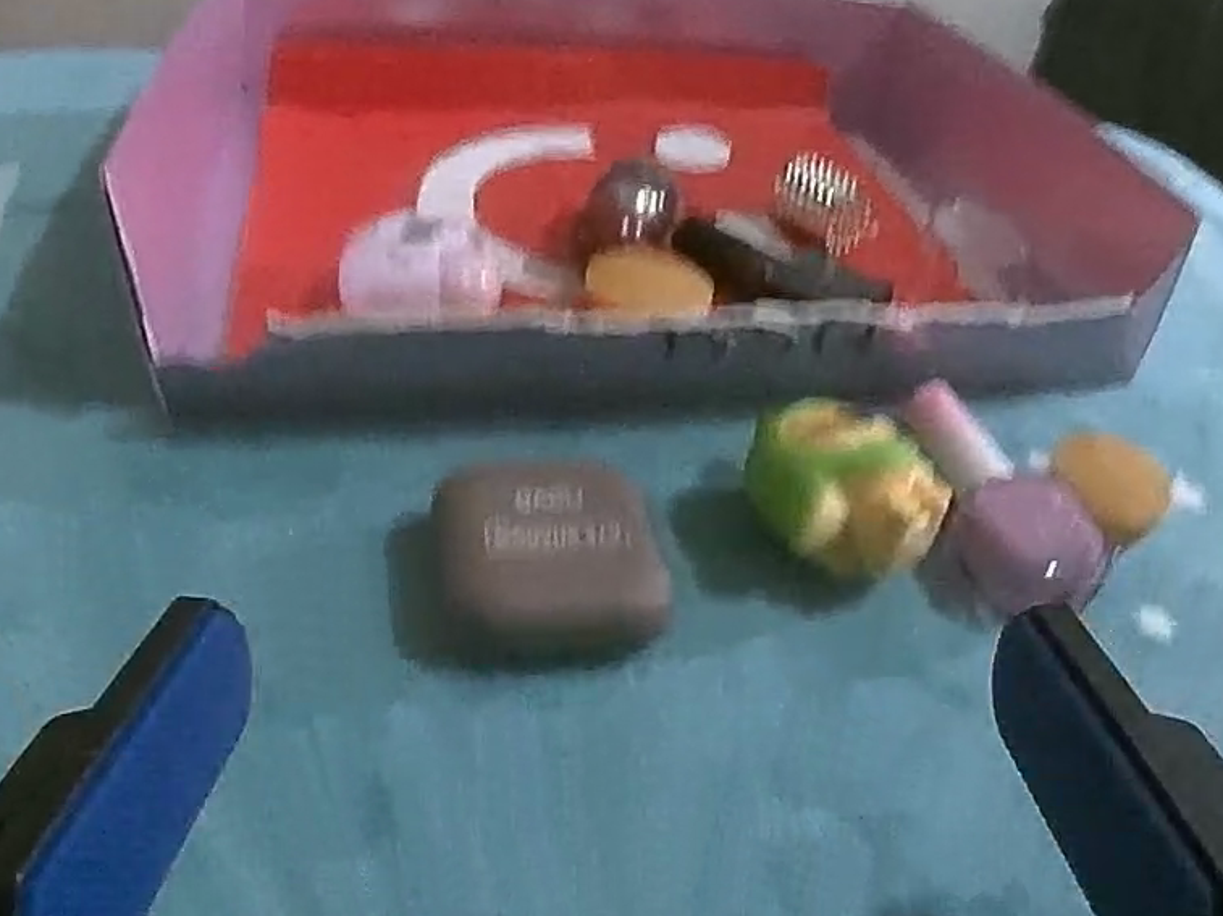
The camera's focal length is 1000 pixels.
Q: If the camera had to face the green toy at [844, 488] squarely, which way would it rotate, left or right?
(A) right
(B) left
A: (A)
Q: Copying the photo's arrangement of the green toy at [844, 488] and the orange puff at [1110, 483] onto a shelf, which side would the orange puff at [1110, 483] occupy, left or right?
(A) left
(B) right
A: (B)
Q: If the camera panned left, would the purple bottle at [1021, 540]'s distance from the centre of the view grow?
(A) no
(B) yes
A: (B)
